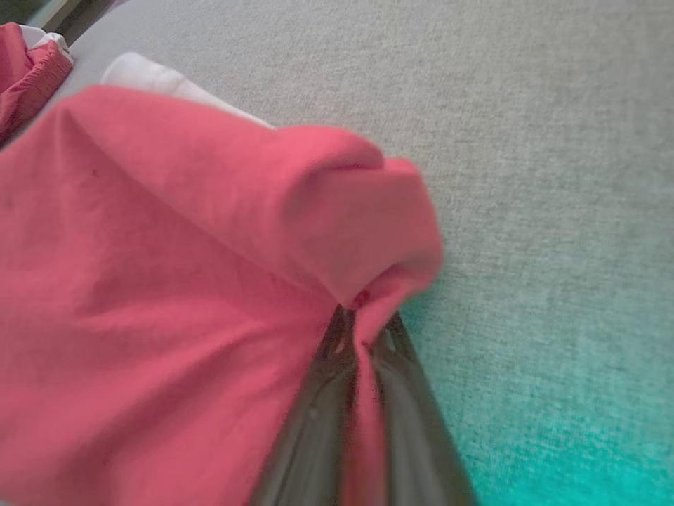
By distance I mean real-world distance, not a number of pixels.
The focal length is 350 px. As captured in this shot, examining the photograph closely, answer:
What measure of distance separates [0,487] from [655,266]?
210mm

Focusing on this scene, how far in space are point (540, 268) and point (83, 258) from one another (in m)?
0.13

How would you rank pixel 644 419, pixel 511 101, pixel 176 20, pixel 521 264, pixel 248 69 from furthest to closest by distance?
pixel 176 20
pixel 248 69
pixel 511 101
pixel 521 264
pixel 644 419

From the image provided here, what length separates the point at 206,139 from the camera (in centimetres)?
8.6

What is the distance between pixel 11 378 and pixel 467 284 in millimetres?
157

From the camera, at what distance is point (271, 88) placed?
6.82 inches

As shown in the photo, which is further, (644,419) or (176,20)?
(176,20)

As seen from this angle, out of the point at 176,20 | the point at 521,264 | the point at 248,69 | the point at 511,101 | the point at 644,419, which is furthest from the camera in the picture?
the point at 176,20

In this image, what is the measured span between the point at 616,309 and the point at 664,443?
3.0cm

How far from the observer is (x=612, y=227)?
8.4 cm

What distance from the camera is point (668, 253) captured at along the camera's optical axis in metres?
0.08

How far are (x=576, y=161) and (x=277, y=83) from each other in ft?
0.44

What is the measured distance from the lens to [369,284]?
8.8 cm

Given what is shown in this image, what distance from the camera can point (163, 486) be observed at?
0.318 feet

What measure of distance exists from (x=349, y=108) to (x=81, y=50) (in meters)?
0.38

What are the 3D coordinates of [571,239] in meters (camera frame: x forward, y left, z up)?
(0.088, -0.062, 0.004)

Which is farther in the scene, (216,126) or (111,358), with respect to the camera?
(111,358)

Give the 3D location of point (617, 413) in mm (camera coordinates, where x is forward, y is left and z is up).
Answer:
(69, -63, -36)

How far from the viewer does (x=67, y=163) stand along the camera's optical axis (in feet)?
0.34

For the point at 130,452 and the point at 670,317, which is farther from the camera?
the point at 130,452

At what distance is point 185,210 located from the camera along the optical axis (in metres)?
0.09

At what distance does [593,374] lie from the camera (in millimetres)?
74

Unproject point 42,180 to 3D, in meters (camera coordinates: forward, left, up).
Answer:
(0.109, 0.089, 0.022)
